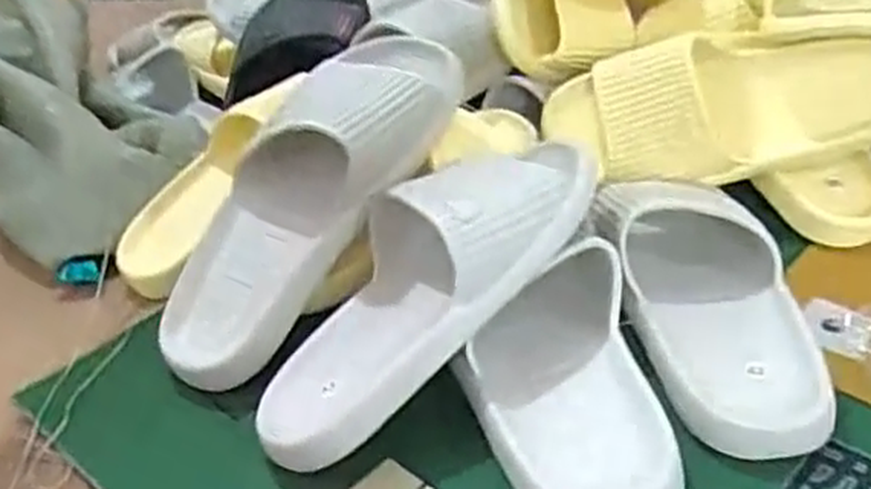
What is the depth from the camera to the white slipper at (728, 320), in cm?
54.6
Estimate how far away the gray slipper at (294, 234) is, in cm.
58.6
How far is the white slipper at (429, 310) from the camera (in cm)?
53.5
